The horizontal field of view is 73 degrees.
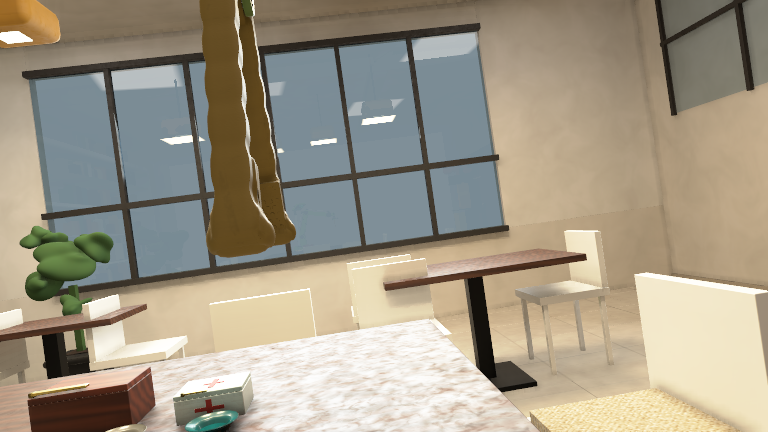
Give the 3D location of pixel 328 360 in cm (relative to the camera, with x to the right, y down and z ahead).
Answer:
(-15.2, 39.6, 141.4)

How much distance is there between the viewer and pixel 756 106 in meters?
4.385

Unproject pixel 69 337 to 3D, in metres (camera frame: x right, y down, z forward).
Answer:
(-3.170, 1.225, 5.207)

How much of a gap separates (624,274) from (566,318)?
4.852 feet

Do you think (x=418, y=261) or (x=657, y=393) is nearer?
(x=657, y=393)

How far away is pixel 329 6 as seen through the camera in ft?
17.344

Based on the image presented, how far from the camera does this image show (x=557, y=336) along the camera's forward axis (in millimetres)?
4149

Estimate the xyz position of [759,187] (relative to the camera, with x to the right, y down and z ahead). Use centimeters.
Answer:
(324.8, -24.7, 447.0)

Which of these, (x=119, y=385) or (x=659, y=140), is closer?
(x=119, y=385)

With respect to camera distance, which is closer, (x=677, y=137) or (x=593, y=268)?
(x=593, y=268)

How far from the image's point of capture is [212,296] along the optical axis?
5.342 meters

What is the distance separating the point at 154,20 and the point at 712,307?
5.320 m

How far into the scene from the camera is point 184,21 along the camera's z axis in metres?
5.162

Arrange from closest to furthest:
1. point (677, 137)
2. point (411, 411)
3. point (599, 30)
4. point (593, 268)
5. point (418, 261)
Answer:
point (411, 411), point (418, 261), point (593, 268), point (677, 137), point (599, 30)

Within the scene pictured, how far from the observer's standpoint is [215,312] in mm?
2260

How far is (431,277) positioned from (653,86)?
424.2cm

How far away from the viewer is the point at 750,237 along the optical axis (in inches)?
182.79

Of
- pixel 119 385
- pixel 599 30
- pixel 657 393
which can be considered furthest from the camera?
pixel 599 30

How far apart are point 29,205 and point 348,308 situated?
3.381m

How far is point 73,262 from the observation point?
400.8 centimetres

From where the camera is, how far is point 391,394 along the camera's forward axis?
1.069m

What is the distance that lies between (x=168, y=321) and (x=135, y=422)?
4566 mm

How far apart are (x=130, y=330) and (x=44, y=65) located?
2.826m
